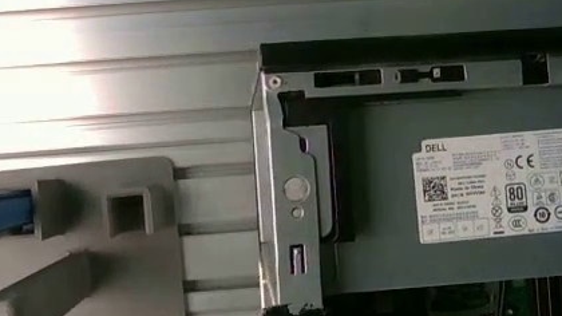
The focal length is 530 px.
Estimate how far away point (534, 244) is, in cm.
21.8
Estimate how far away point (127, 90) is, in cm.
37.3
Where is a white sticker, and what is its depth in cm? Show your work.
Position in the image: (513, 184)
Edge pixels: (502, 134), (511, 236)
Size in pixels = √((511 - 502)² + (236 - 134)²) = 102 px
Physical size ≈ 4.2 cm
Distance = focal length · physical size / size in pixels = 530 · 4.2 / 102 = 21.8 cm
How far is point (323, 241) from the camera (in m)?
0.204
